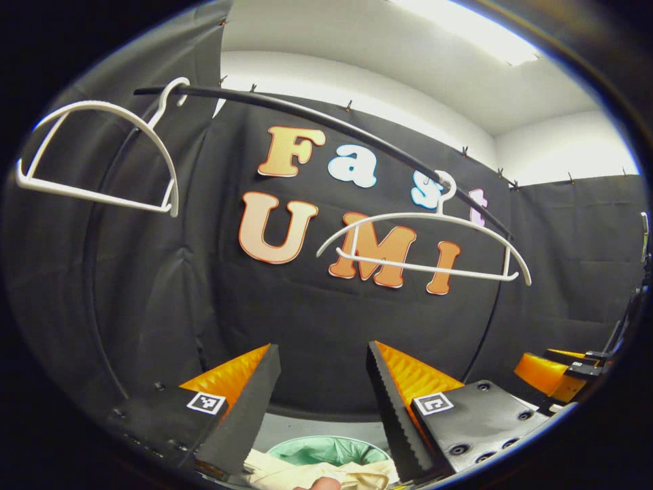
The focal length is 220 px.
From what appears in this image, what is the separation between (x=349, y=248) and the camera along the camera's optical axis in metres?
1.00

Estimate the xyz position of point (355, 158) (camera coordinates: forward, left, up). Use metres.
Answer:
(1.010, -0.145, 0.491)

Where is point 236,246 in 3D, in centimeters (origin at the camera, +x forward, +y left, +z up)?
(95.4, 42.0, -0.4)

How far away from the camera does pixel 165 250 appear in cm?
76.0

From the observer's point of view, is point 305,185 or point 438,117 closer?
point 305,185

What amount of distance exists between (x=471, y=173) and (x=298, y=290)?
4.319 ft

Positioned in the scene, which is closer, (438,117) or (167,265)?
(167,265)

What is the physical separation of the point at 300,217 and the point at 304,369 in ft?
2.98

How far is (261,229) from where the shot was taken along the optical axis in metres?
0.96

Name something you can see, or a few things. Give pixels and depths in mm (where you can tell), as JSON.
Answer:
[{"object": "green-lined laundry hamper", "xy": [328, 449]}, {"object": "black rail", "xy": [325, 122], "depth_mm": 239}]

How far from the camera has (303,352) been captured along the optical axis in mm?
997

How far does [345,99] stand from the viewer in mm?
1108

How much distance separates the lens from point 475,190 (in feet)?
3.63

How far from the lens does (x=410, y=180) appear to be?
41.41 inches

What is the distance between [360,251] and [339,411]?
3.995ft

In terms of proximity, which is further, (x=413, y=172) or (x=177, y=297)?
(x=413, y=172)

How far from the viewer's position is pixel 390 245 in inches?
40.68

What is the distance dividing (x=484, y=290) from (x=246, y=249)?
1416mm
